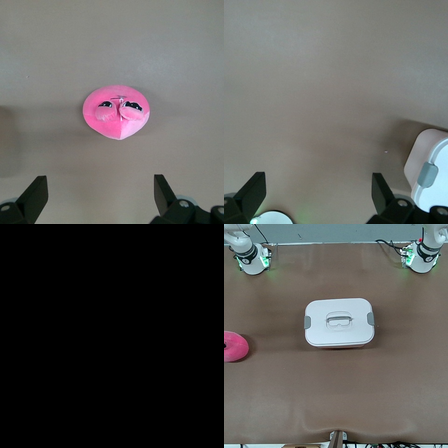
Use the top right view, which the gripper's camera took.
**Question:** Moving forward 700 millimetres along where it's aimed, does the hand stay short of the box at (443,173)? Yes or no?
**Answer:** No

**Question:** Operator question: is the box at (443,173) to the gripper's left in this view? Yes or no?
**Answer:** No

